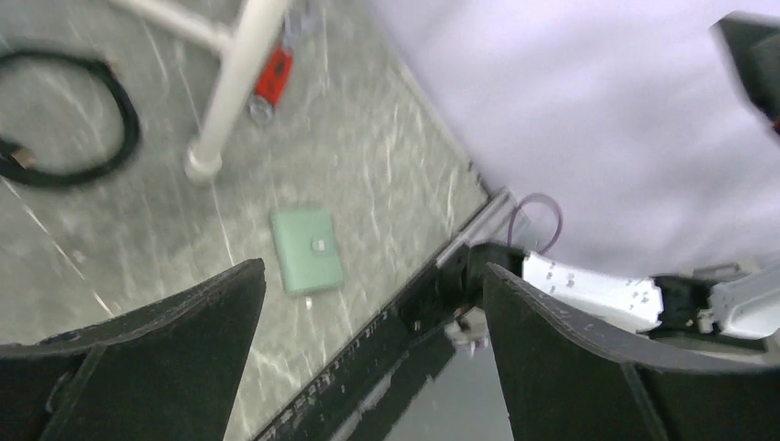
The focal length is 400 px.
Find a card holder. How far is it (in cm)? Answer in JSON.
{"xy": [308, 249], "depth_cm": 52.7}
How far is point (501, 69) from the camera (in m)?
0.690
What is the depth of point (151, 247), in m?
0.422
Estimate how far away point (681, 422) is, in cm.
5.4
